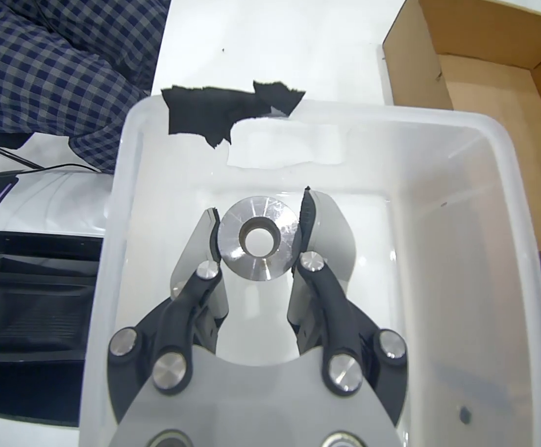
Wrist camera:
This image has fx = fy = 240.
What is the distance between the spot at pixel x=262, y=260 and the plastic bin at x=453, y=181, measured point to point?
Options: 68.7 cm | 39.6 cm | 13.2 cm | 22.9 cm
13.2 cm
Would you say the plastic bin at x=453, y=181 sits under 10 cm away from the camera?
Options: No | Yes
No
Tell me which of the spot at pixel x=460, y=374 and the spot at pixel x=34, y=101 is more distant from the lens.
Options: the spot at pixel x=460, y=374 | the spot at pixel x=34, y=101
the spot at pixel x=34, y=101
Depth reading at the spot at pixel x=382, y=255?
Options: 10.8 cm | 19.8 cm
19.8 cm
